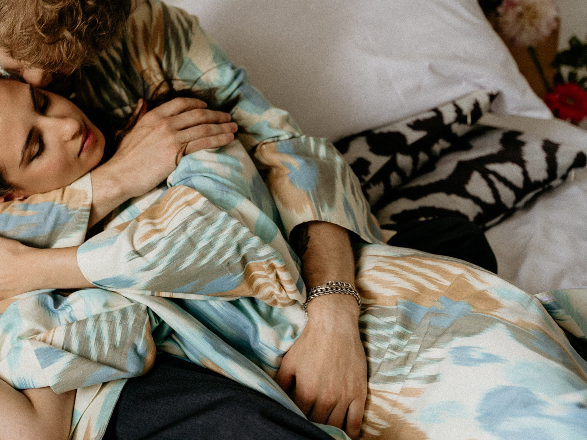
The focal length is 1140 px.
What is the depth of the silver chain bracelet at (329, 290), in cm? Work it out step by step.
Edge pixels: (303, 304), (361, 303)
Physical size ≈ 7.0 cm
Apparent size = √((361 - 303)² + (304 - 303)²) = 58 px
Depth = focal length × physical size / apparent size = 1140 × 7.0 / 58 = 137.6 cm
